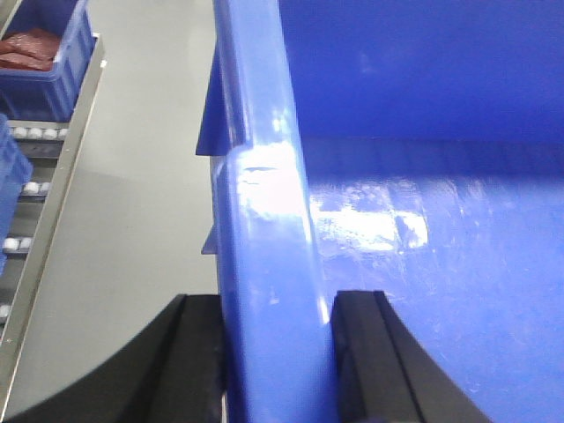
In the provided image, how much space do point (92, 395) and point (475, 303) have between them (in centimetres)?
28.2

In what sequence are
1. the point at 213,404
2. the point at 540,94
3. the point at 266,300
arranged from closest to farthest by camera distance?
the point at 213,404 < the point at 266,300 < the point at 540,94

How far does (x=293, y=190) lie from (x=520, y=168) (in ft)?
1.019

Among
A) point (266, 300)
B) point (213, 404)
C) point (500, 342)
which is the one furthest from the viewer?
point (500, 342)

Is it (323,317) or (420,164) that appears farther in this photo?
(420,164)

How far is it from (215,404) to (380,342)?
0.106 feet

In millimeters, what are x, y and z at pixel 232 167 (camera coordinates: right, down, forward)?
(-11, -7, 115)

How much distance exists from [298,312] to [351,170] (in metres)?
0.231

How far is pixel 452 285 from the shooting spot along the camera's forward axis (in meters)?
0.297

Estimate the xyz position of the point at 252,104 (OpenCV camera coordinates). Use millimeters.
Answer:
(-4, -20, 97)

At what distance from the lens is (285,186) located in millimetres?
114

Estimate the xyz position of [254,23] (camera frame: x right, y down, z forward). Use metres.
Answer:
(-0.005, -0.046, 0.118)

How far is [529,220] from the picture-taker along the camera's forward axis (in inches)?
13.18

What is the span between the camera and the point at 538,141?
1.345ft

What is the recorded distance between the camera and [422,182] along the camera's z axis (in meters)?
0.328

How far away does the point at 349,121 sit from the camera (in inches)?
11.96

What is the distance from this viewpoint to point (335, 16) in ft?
0.560

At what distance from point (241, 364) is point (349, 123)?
242 mm

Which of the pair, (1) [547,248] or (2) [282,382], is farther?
(1) [547,248]

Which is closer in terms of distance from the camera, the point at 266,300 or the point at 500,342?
the point at 266,300

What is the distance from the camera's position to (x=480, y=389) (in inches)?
11.14

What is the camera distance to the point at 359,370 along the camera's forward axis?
0.077 meters
